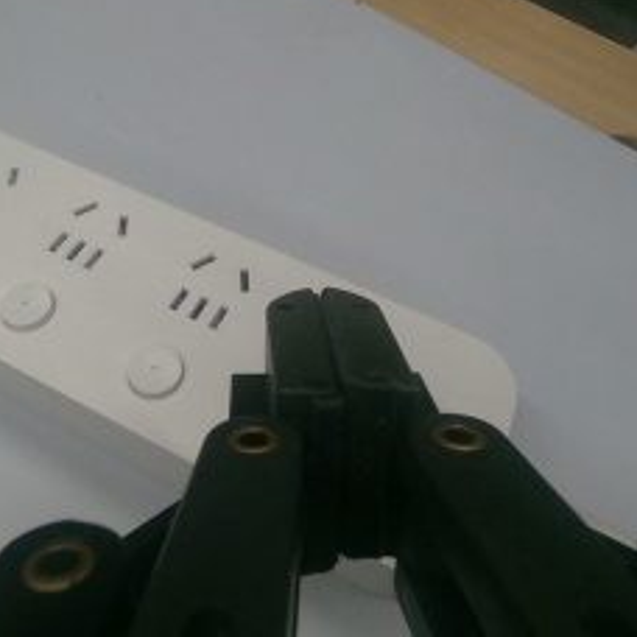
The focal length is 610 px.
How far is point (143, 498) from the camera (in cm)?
17.2
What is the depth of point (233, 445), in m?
0.07
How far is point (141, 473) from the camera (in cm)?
17.5
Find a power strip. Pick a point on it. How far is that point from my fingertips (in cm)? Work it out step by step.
Where the fingertips would meet: pixel (298, 336), depth ≈ 11.2 cm
Power strip: pixel (68, 283), depth ≈ 17.2 cm
Ahead = object depth - fingertip depth = 17.2 - 11.2 = 6.0 cm
Right of the fingertips ≈ -6.0 cm
Down from the fingertips ≈ -1.2 cm
Distance = √(ahead² + right² + down²) = √(6.0² + (-6.0)² + (-1.2)²) = 8.6 cm
